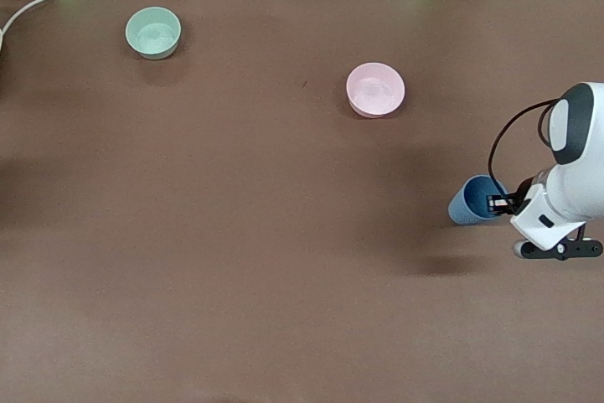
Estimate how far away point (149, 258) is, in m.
1.076
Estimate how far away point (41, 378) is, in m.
0.998
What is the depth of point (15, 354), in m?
1.013
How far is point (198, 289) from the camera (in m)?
1.051
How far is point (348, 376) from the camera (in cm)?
98.8
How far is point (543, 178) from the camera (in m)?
0.780
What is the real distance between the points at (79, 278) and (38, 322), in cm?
10.6
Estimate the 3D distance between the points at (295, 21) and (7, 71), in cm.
65.6
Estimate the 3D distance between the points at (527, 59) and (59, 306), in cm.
110.3
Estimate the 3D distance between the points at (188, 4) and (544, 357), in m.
1.012
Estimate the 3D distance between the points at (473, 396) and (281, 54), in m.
0.767
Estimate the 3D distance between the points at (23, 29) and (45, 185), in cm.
38.6
